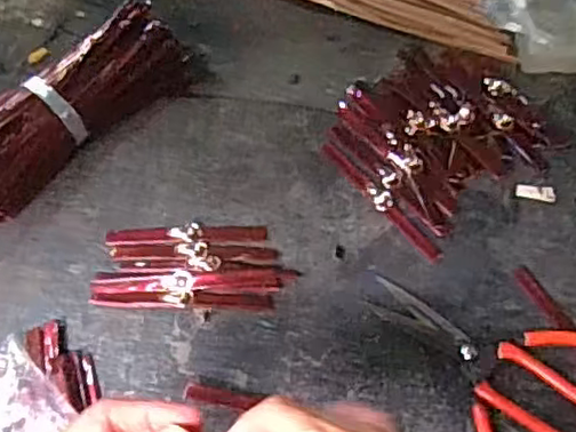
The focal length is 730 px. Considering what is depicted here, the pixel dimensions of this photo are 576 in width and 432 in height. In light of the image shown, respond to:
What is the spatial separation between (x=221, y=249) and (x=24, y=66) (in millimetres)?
304

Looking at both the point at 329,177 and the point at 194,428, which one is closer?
the point at 194,428

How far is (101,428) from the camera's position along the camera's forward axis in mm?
373

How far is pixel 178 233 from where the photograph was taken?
0.63m

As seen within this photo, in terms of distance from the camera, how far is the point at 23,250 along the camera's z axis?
24.66 inches

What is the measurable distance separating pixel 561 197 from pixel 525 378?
16.4cm

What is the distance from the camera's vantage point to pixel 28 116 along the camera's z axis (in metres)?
0.63

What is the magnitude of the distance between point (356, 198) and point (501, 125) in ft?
0.48

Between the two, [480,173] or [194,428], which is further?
[480,173]

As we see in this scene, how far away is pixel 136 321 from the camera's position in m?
0.59

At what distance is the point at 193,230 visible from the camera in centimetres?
61.9

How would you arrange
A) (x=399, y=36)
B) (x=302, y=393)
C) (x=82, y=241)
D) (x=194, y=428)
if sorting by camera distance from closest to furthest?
(x=194, y=428), (x=302, y=393), (x=82, y=241), (x=399, y=36)

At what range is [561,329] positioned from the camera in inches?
22.58

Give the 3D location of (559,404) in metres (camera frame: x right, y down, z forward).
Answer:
(0.203, 0.141, 0.555)

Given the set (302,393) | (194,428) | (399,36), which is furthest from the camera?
(399,36)

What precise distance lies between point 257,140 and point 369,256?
149 mm

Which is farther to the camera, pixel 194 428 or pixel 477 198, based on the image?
pixel 477 198

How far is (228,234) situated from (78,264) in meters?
0.13

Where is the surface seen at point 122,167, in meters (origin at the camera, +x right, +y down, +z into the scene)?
(-0.150, -0.044, 0.652)

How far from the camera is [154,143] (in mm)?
662

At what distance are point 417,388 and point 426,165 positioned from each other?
195mm

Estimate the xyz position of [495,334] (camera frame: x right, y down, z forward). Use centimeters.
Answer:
(16.3, 9.3, 58.0)

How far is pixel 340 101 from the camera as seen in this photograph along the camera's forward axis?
66.2 centimetres
